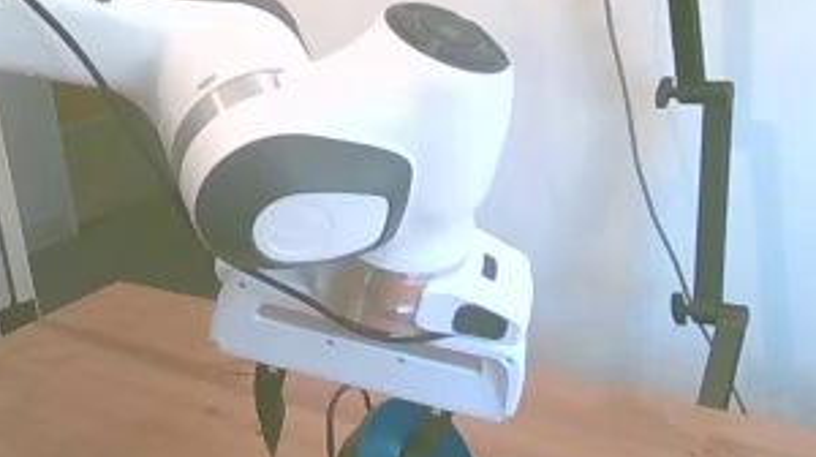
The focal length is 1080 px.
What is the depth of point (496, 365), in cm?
64.3
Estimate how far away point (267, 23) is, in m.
0.595
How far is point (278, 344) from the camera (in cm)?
67.4
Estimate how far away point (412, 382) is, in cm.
66.7
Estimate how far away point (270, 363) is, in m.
0.694
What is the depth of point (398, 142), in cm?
53.5
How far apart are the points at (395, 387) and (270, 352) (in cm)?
8.1
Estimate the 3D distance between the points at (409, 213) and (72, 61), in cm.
19.7
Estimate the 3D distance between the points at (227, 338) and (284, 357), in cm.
3.8
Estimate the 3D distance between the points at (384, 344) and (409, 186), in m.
0.150
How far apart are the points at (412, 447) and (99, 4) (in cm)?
35.7
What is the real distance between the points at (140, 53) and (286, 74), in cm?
9.7
